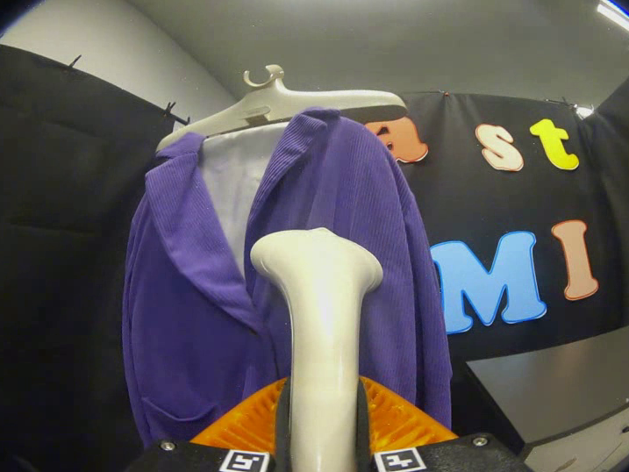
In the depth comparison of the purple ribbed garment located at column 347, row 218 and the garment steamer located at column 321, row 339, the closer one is the garment steamer.
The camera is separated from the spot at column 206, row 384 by 9.3 inches.
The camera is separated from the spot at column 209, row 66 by 83.3 inches.
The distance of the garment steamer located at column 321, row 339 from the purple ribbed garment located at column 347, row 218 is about 6.0 inches.
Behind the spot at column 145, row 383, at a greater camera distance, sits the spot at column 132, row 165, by 24.9 inches.
